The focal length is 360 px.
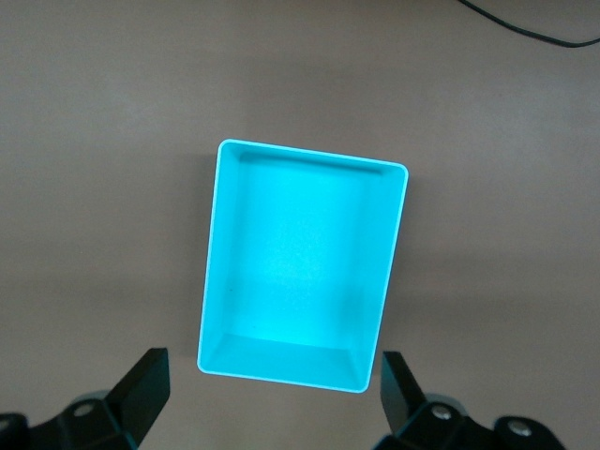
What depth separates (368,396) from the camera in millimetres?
594

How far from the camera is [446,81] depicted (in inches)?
20.68

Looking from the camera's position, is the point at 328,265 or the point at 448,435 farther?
the point at 328,265

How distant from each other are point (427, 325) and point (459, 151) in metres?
0.277

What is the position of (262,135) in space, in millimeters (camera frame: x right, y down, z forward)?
(-58, -135, 538)

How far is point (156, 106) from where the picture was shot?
1.749ft

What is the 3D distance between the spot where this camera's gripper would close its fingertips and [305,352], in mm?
427

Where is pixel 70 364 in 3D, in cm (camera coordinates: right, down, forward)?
(-38.4, 22.8, 59.5)

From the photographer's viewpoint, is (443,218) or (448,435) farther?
(443,218)

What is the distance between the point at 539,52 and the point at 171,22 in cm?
53.2

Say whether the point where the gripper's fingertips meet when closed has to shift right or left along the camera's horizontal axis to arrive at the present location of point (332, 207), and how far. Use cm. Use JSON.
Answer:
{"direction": "right", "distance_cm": 5.6}

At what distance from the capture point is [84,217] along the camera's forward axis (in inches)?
21.99

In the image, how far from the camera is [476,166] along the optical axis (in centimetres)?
54.3

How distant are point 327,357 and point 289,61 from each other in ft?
1.467

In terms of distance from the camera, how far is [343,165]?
1.762ft

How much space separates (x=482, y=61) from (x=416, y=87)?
0.331 ft

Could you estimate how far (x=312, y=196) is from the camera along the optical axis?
55.0 cm

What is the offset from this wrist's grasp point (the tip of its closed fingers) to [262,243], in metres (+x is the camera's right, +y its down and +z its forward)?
(-0.051, -0.034, 0.397)

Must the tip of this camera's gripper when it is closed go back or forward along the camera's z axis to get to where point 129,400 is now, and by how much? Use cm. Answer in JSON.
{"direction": "back", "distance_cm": 4.7}

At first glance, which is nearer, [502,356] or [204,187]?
[204,187]

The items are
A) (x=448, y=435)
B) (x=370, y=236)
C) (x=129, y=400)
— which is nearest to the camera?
(x=448, y=435)

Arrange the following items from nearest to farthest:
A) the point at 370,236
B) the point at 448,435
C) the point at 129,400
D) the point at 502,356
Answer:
the point at 448,435
the point at 129,400
the point at 370,236
the point at 502,356

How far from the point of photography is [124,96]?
1.743ft

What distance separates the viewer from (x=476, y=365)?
590 mm

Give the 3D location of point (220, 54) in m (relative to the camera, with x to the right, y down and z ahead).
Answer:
(-0.118, -0.248, 0.522)

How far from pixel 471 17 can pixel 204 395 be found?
0.710 m

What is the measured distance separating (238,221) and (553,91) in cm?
50.4
